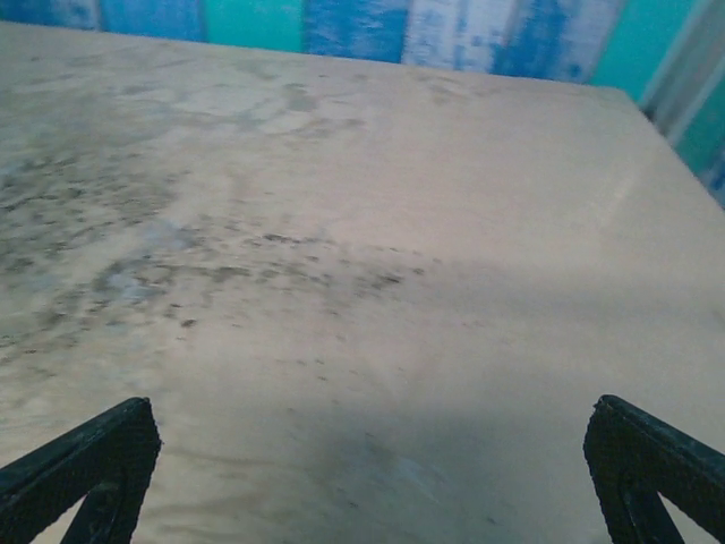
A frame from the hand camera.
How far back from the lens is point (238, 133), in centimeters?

About 31.1 centimeters.

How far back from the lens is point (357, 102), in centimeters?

About 35.9 centimeters.

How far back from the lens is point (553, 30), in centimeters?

About 41.2 centimeters.

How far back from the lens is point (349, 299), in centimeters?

About 21.9 centimeters.

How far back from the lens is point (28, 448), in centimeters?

About 15.8 centimeters.

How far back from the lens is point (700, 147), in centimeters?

About 41.8 centimeters.

